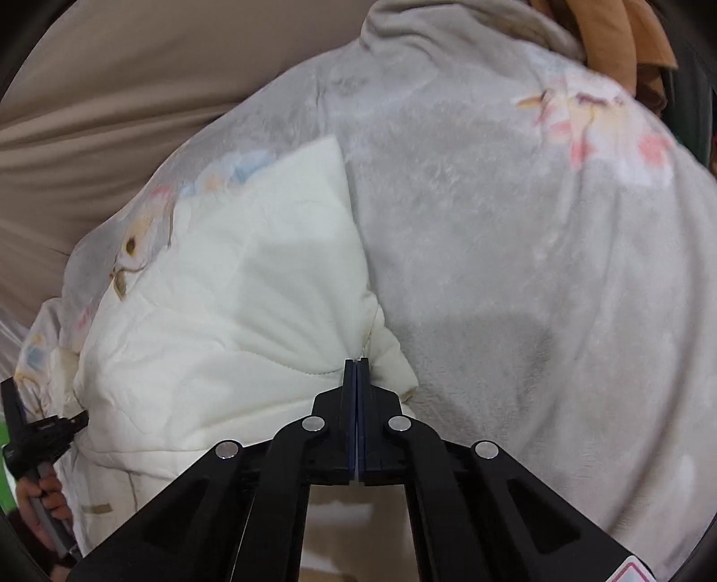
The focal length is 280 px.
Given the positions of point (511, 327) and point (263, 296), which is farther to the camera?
point (263, 296)

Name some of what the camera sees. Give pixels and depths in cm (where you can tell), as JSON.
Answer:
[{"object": "grey floral blanket", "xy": [516, 269], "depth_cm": 13.1}, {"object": "beige curtain", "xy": [135, 90]}, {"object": "jacket", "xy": [247, 291], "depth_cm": 15.6}]

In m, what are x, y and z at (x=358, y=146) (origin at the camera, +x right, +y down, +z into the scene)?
(-0.001, -0.143, 0.226)

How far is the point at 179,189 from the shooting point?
324 mm

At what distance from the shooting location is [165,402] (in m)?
0.14

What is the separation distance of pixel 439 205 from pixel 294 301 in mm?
111

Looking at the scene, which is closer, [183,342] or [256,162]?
[183,342]

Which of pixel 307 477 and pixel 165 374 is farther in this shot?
pixel 165 374

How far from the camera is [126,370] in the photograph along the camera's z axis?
156mm

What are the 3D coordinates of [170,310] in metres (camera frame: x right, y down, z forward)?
(-0.136, 0.006, 0.166)

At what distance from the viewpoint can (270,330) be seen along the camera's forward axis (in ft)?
0.48

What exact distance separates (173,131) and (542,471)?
0.66 metres

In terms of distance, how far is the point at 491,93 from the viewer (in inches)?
8.06

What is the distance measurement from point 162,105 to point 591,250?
618mm

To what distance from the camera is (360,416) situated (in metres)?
0.08

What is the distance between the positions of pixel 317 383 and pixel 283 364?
0.073 ft

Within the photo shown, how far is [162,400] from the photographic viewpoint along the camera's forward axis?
14.4 cm

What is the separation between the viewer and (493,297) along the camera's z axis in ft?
0.43
